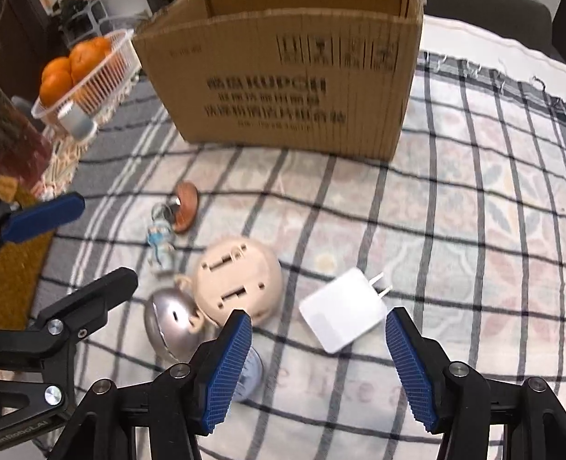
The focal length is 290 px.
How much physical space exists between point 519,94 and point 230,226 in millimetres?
443

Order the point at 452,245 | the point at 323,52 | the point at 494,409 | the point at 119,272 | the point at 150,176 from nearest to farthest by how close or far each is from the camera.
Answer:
1. the point at 494,409
2. the point at 119,272
3. the point at 323,52
4. the point at 452,245
5. the point at 150,176

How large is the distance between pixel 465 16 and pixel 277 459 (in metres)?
0.783

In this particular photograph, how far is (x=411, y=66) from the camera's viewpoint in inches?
6.16

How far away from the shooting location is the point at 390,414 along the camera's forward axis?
17.1cm

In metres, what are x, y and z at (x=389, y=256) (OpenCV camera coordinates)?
(0.087, 0.021, 0.222)

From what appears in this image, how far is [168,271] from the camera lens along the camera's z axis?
0.821 ft

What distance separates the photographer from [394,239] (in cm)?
22.7

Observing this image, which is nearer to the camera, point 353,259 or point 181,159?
point 353,259

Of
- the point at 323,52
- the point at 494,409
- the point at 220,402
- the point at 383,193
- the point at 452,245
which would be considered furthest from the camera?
the point at 383,193

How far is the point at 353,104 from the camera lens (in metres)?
0.204

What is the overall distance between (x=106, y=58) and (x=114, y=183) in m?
0.267

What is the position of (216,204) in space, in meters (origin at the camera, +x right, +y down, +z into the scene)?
(-0.065, -0.025, 0.273)

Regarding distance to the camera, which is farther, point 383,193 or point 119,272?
point 383,193

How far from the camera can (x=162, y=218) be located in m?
0.278

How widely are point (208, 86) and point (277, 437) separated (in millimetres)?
296

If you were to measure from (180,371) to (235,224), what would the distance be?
190 millimetres

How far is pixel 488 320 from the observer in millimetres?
183

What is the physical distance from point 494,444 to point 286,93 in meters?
0.344

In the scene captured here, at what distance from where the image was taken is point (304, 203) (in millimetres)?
256

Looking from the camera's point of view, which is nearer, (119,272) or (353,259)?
(119,272)

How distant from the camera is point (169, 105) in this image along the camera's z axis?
0.841 ft

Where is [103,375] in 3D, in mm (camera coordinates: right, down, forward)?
(-188, 143, 221)
